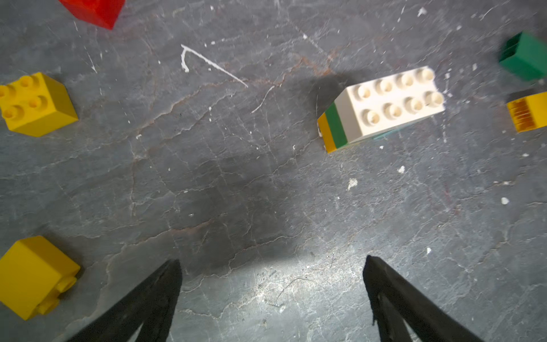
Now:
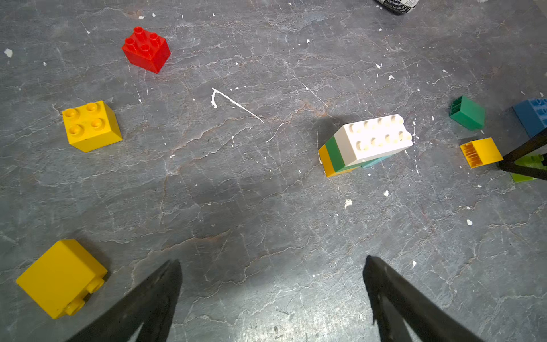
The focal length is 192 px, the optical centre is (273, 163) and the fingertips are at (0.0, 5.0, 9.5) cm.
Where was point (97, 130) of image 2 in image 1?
[39, 111]
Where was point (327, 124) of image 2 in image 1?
[330, 84]
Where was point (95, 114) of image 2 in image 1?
[33, 91]
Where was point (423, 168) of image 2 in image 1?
[453, 135]
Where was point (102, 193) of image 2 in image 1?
[64, 184]
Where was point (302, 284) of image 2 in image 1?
[294, 276]
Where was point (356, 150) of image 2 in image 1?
[363, 124]
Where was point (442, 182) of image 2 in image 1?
[476, 152]
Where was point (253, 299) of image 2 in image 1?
[239, 292]
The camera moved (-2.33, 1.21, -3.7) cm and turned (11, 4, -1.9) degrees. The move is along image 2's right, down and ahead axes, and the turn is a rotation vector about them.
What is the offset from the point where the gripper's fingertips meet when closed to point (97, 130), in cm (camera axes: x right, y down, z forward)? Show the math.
Same point in image 1: (39, 111)
Lens distortion: small
Corrected for the turn = (39, 111) rotated by (-11, -4, 1.9) degrees = (14, 138)
Disparity in x = 14 - 97 = -83 px
Pixels from centre = 14 - 273 = -259 px
Depth = (focal length × move right - pixels from centre × move ahead) / disparity = (192 × (-2.33) - (-259) × (-3.7)) / (-83) = (-447.36 - 958.3) / (-83) = -1405.66 / (-83) = 16.9 cm
Right of the camera ≈ -15.5 cm
Down from the camera ≈ -2.7 cm
From the fingertips = (right, down, depth) - fingertips = (-15.5, -2.7, 16.9) - (0.0, 5.0, 9.5) = (-15.5, -7.7, 7.4) cm
Is that point where the fingertips would close? no
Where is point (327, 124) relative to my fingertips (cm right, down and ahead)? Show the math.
Same point in image 1: (330, 84)
Lens distortion: small
Corrected for the turn = (330, 84) rotated by (-11, -4, 1.9) degrees = (315, 127)
Disparity in x = 315 - 327 = -12 px
Pixels from centre = 315 - 273 = 42 px
Depth = (focal length × move right - pixels from centre × move ahead) / disparity = (192 × (-2.33) - 42 × (-3.7)) / (-12) = (-447.36 - (-155.4)) / (-12) = -291.96 / (-12) = 24.3 cm
Right of the camera ≈ 6.9 cm
Down from the camera ≈ -4.7 cm
From the fingertips = (right, down, depth) - fingertips = (6.9, -4.7, 24.3) - (0.0, 5.0, 9.5) = (6.9, -9.7, 14.8) cm
Is that point where the fingertips would close? no
